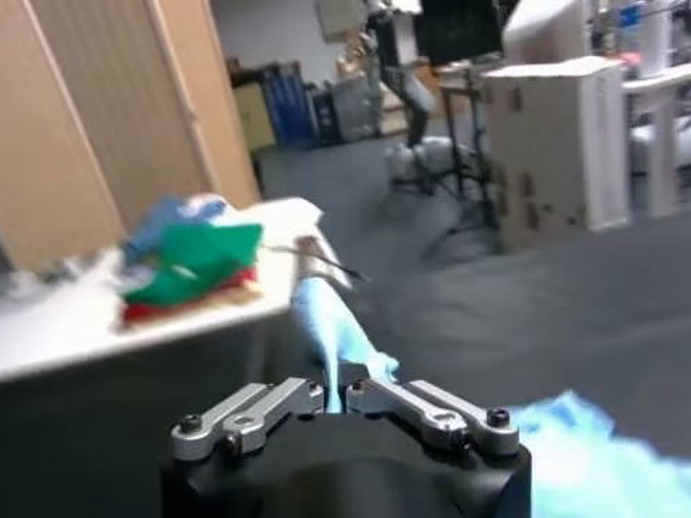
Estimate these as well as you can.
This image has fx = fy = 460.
Q1. What distance separates the spot at pixel (262, 131) from the camera? Reply in plain English.
A1. Relative to the camera, the spot at pixel (262, 131) sits at a depth of 279.1 inches.

Q2. What distance separates the spot at pixel (315, 24) from the camera? Reply in plain English.
A2. Relative to the camera, the spot at pixel (315, 24) sits at a depth of 252.9 inches.

Q3. What distance separates the spot at pixel (386, 311) from the camera? Reply in plain English.
A3. Relative to the camera, the spot at pixel (386, 311) sits at a depth of 22.2 inches.

Q4. What distance separates the spot at pixel (204, 266) from the camera? Reply in plain English.
A4. Relative to the camera, the spot at pixel (204, 266) sits at a depth of 28.1 inches.

Q5. What distance separates the spot at pixel (663, 316) from the camera? Reply in plain English.
A5. Relative to the camera, the spot at pixel (663, 316) sits at a depth of 17.5 inches.

Q6. What distance separates the spot at pixel (524, 28) from the camera? Reply in plain English.
A6. Relative to the camera, the spot at pixel (524, 28) sits at a depth of 99.8 inches.

